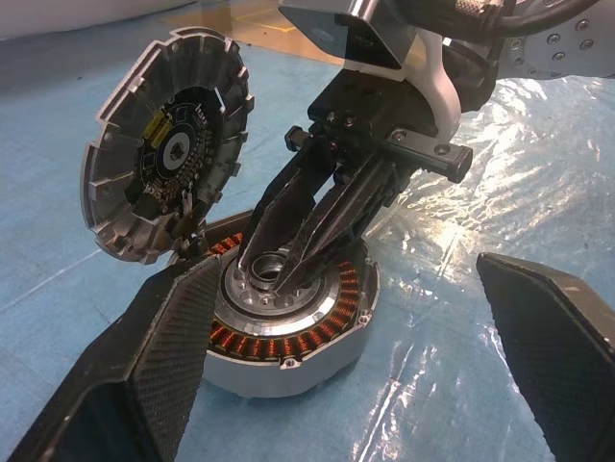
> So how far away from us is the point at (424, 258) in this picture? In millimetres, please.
230 millimetres
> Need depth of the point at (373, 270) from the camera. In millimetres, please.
169 millimetres
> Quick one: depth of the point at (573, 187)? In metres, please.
0.299 metres
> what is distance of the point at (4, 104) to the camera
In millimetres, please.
373 millimetres
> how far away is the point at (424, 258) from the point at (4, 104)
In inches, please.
16.8 inches
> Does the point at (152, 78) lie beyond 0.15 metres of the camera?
no
